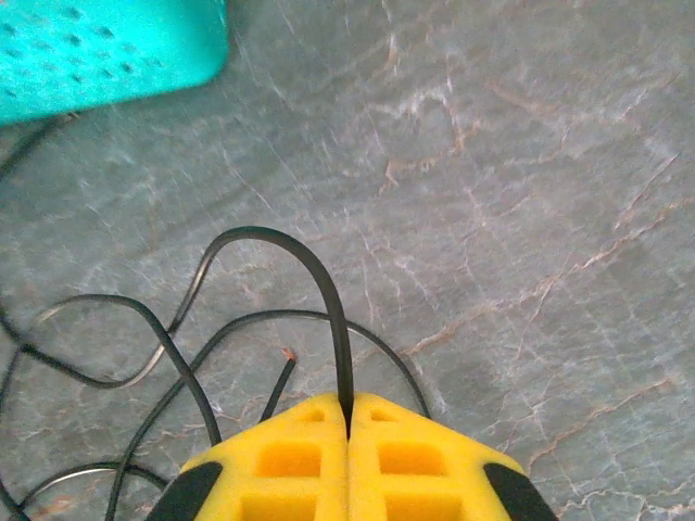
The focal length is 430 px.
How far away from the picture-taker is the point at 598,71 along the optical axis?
16.6 centimetres

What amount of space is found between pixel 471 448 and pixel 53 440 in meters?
0.193

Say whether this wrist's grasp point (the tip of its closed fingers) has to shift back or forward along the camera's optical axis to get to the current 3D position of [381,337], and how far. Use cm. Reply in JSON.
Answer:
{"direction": "forward", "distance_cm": 7.3}

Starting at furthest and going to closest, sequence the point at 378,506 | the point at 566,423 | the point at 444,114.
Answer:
the point at 444,114
the point at 566,423
the point at 378,506

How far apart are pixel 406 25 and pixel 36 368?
0.223 meters

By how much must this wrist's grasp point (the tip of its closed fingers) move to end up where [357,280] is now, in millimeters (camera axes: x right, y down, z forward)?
(2, -26, 77)

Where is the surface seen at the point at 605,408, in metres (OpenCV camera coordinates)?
(0.091, 0.054, 0.150)

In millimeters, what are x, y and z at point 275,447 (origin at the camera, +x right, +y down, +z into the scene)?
(-13, 32, 71)

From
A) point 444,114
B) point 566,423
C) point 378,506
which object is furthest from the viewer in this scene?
point 444,114

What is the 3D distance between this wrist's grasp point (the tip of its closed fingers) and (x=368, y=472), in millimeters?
32

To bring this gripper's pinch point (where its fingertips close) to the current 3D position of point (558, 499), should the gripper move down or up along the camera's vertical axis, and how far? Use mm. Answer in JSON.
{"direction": "down", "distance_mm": 51}

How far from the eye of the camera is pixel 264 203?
0.594 ft

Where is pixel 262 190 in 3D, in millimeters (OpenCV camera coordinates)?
(-38, -29, 182)

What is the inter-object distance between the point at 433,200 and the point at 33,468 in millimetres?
205

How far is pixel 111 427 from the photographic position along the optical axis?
0.179 meters

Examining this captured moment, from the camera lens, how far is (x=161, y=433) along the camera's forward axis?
6.88 inches

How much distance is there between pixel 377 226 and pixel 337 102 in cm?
5.7

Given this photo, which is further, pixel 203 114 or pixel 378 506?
pixel 203 114

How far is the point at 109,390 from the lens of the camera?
0.181 m

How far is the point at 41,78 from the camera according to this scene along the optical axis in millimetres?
157

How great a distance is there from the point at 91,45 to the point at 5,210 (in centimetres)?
11.3

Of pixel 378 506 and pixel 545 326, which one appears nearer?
pixel 378 506

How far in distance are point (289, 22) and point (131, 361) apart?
0.166m

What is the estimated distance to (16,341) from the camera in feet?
0.626

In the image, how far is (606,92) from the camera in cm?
16.5

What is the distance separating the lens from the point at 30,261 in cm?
19.6

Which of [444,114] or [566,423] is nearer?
[566,423]
